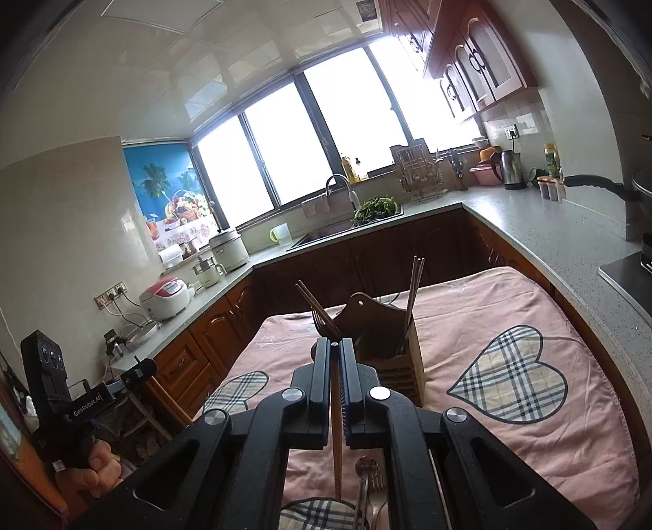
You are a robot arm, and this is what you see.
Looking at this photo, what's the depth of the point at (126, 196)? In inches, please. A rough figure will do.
53in or so.
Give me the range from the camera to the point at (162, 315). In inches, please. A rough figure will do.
Approximately 48in.
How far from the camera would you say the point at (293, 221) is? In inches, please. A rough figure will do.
Its depth is about 83in.
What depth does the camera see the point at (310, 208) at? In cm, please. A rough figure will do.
That's 202cm.
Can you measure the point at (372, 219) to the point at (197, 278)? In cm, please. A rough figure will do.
About 129cm.
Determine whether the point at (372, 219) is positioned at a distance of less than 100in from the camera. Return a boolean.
True
